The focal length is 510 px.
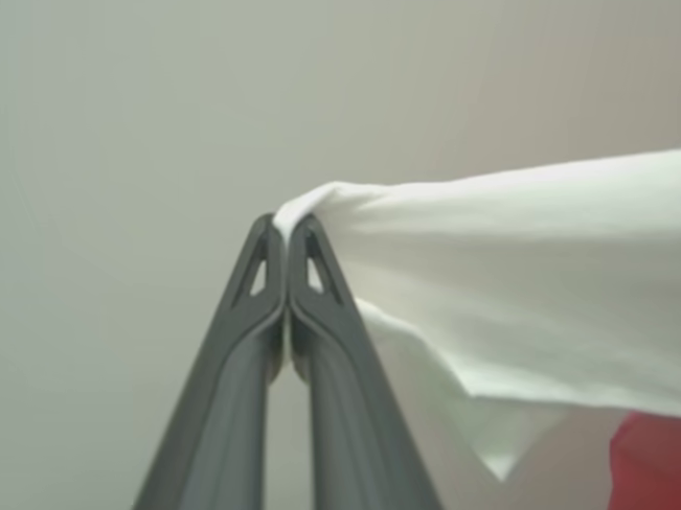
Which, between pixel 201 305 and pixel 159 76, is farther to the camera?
pixel 201 305

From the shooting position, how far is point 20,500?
38.1 centimetres

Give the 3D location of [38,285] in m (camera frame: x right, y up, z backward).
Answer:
(-0.203, -0.022, -0.322)

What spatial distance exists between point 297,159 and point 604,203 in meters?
0.205

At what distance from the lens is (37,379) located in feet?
1.137

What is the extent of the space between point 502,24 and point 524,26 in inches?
0.48

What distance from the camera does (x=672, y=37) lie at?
296mm

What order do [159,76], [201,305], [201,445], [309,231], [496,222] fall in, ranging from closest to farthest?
1. [201,445]
2. [309,231]
3. [496,222]
4. [159,76]
5. [201,305]

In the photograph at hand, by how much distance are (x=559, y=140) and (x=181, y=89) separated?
0.734ft

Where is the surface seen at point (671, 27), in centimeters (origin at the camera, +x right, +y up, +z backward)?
(18.4, 12.7, -29.4)

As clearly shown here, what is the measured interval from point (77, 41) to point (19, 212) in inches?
4.68

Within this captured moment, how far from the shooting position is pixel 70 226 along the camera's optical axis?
30.9 centimetres

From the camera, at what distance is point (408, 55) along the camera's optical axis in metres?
0.287

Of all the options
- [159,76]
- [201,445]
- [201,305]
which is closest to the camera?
[201,445]

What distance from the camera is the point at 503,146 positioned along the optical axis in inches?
12.26

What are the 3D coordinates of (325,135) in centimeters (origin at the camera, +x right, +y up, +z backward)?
(-0.9, 7.2, -30.1)

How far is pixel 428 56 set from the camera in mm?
289

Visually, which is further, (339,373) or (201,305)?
(201,305)

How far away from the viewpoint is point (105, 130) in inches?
11.34

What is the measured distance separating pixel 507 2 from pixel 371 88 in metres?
0.086

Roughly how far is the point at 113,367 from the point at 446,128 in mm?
271

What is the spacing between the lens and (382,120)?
0.983ft

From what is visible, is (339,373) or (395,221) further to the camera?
(395,221)
